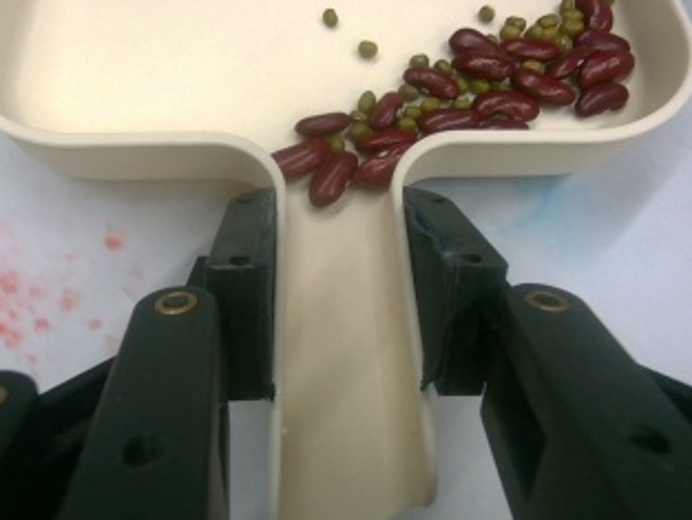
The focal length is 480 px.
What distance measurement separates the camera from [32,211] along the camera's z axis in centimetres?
12.0

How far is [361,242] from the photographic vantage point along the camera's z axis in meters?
0.106

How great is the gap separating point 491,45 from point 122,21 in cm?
9.8

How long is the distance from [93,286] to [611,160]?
0.142 metres

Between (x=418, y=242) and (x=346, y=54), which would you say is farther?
(x=346, y=54)

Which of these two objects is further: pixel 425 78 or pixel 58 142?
pixel 425 78

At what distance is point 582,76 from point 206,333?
0.353 feet

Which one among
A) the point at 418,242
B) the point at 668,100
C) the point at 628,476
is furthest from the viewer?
the point at 668,100

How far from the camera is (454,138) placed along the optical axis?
0.095m

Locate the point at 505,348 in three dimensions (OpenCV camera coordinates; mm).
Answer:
(22, 12, 67)

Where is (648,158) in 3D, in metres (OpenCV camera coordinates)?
(0.083, -0.028, 0.138)

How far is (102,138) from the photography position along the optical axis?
0.286 ft

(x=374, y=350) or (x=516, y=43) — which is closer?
(x=374, y=350)

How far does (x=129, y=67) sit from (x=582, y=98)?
11.3 centimetres

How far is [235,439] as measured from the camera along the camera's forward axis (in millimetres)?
107

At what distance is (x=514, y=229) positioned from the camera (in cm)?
12.9

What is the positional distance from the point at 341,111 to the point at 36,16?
0.287 ft

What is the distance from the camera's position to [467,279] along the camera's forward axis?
70 millimetres

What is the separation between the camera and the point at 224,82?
0.393ft

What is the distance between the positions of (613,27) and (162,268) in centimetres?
13.6

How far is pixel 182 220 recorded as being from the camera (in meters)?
0.122

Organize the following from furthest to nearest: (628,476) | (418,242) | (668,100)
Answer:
1. (668,100)
2. (418,242)
3. (628,476)

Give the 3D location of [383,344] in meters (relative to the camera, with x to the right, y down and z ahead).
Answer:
(0.008, 0.017, 0.100)
